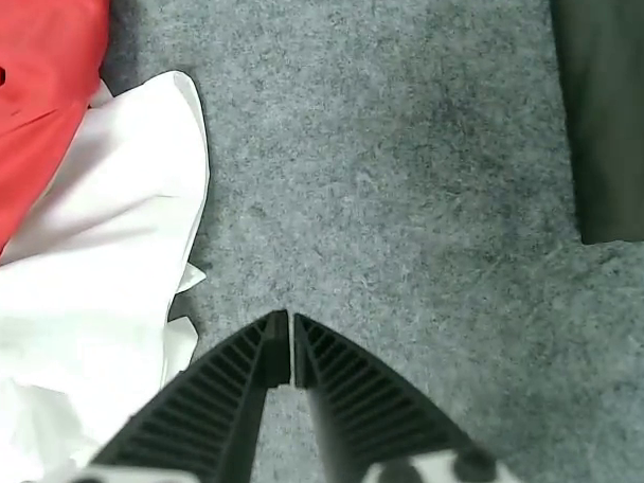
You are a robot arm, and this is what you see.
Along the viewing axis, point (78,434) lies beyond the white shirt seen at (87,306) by 0.049 m.
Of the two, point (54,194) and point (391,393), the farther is point (54,194).
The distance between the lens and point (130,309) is 0.242 m.
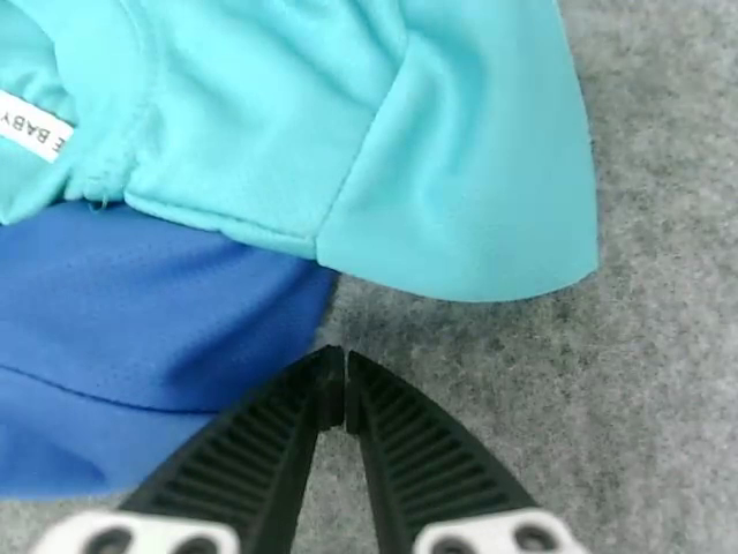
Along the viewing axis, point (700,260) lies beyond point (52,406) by 0.032 m.
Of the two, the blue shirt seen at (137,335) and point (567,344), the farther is point (567,344).
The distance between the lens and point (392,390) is 0.110 m.
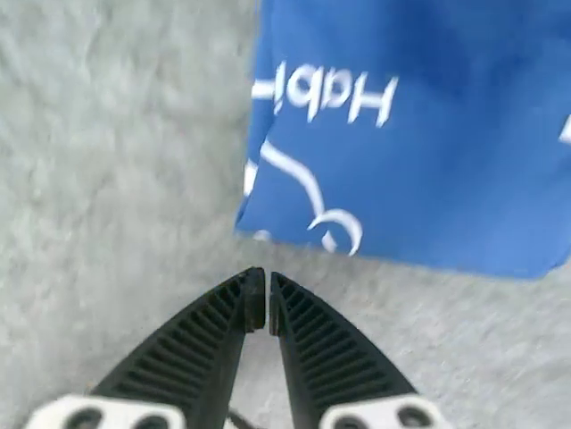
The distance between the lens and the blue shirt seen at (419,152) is 0.183 m.
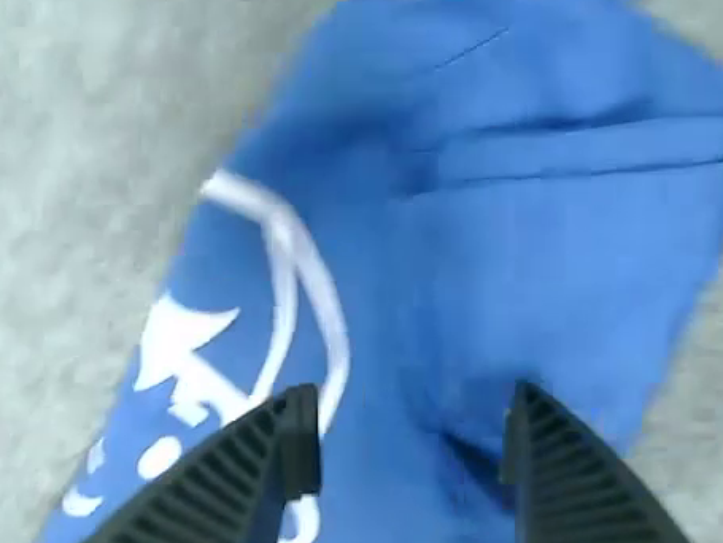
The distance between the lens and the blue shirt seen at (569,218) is 0.180 m.
